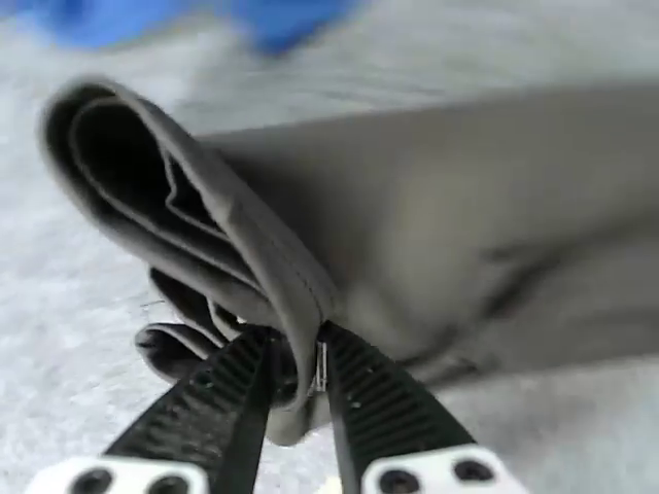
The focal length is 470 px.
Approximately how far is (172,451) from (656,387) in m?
0.271

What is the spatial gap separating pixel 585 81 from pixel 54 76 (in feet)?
0.661

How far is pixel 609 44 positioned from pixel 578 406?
18.5 centimetres

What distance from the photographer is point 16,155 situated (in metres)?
0.191

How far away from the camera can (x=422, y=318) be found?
211 mm

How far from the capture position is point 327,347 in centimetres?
11.6

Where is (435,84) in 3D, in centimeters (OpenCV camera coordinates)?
(4.4, -6.0, 17.8)

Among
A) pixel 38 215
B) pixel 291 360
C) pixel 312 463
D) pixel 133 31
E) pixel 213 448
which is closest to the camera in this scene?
pixel 213 448

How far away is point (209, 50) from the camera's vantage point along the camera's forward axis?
173 mm

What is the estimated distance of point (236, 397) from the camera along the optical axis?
0.308ft

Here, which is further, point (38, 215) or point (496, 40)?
point (38, 215)

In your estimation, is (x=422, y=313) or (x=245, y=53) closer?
(x=245, y=53)

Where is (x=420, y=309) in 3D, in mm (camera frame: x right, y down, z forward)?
(46, 29, 210)

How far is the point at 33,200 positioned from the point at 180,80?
0.084 meters

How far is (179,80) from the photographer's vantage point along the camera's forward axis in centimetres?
17.7

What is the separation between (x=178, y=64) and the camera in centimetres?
17.5

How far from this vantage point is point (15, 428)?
26.2cm

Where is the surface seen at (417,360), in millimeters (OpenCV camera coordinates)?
(46, 54, 216)

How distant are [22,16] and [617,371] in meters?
0.311

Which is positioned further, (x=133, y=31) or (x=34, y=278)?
(x=34, y=278)

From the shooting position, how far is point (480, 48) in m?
0.173

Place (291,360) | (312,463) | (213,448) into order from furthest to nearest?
(312,463), (291,360), (213,448)

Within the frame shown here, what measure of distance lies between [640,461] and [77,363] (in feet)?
1.069
